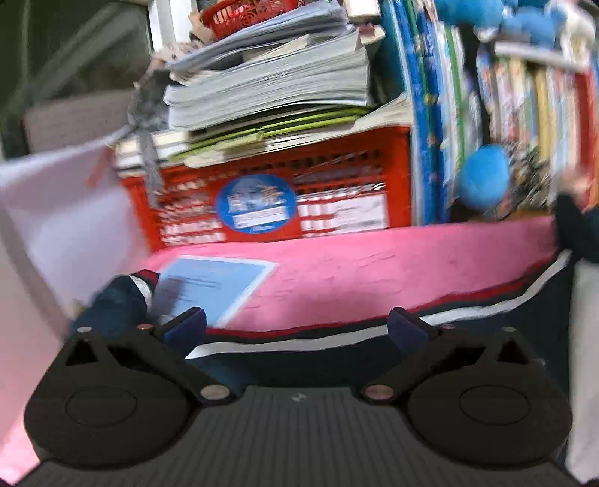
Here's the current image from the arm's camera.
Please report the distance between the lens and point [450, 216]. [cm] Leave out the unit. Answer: 31.1
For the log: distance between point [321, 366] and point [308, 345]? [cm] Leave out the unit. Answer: 2.0
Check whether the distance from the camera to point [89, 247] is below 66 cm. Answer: Yes.
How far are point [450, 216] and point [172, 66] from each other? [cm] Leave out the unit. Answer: 37.8
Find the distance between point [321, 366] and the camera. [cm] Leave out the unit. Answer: 16.4
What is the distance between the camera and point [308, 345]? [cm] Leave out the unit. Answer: 18.1
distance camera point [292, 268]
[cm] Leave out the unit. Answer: 29.3
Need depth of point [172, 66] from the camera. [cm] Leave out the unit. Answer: 25.0
